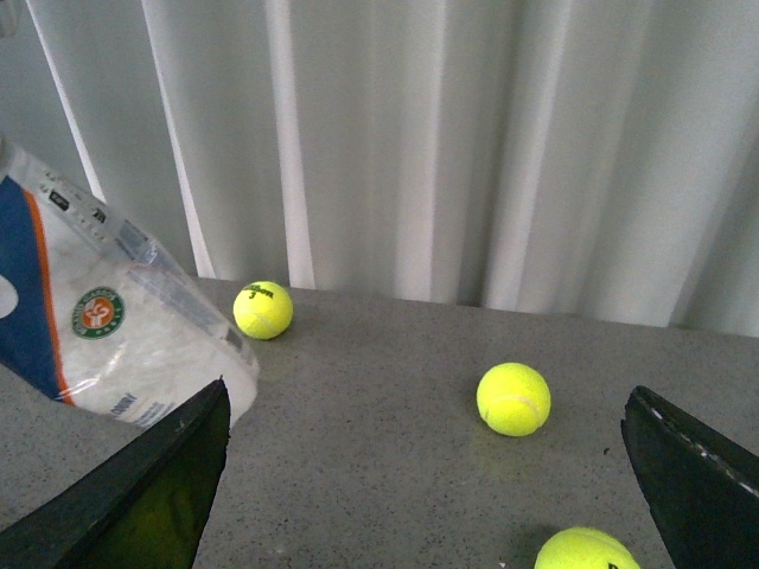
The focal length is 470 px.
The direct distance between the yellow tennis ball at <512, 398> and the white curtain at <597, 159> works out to 30.0 cm.
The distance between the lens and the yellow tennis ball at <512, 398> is 42.1 cm.
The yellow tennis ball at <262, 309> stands 6.2 cm high.
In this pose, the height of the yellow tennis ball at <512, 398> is 6.3 cm.
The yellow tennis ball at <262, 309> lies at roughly 54.8 cm from the camera.
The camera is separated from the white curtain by 53.5 cm.
